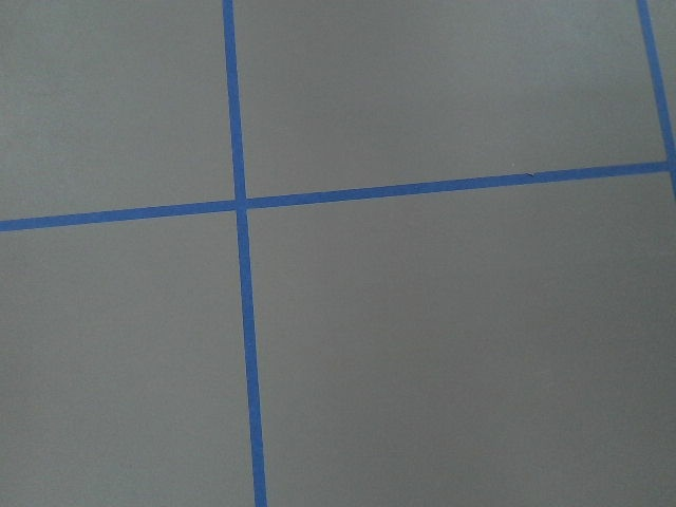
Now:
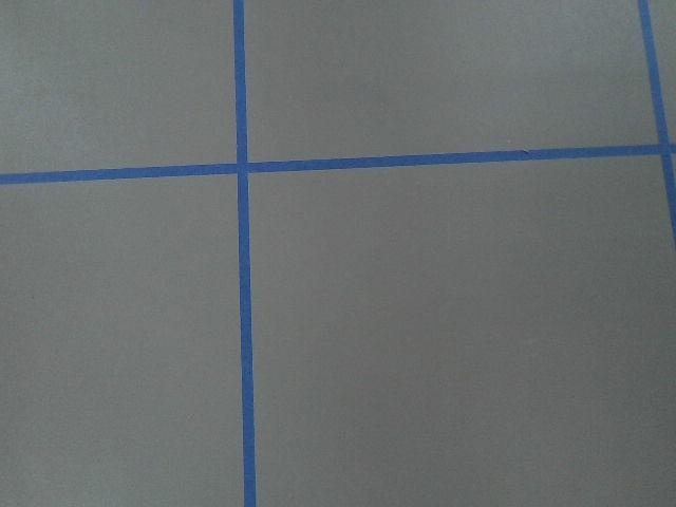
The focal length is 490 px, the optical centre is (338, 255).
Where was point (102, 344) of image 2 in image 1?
[106, 394]
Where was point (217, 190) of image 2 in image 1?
[216, 229]
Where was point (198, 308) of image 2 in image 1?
[201, 352]
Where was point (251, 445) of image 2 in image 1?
[263, 491]
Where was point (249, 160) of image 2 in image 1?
[248, 195]
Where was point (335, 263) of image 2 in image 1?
[340, 299]
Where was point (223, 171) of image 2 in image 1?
[221, 209]
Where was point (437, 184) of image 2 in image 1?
[442, 212]
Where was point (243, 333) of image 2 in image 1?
[249, 375]
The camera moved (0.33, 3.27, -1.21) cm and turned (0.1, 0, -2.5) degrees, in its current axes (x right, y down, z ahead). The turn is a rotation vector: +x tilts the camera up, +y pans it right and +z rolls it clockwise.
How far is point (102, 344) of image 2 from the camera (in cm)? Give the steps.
Match in image 1: (106, 394)
Lens distortion: small
Without the rotation = (106, 394) rotated by (-0.1, 0, 2.5) degrees = (100, 385)
Shift in y = 385 − 344 = 41 px
Pixels from centre = 385 − 255 = 130 px
Depth = (focal length × move down − pixels from centre × move ahead) / shift = (490 × 3.27 − 130 × (-1.21)) / 41 = (1602.3 − (-157.3)) / 41 = 1759.6 / 41 = 42.9 cm
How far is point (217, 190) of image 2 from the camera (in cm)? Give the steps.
Match in image 1: (216, 229)
Lens distortion: small
Without the rotation = (216, 229) rotated by (-0.1, 0, 2.5) degrees = (217, 225)
Shift in y = 225 − 190 = 35 px
Pixels from centre = 225 − 255 = -30 px
Depth = (focal length × move down − pixels from centre × move ahead) / shift = (490 × 3.27 − (-30) × (-1.21)) / 35 = (1602.3 − 36.3) / 35 = 1566 / 35 = 44.7 cm
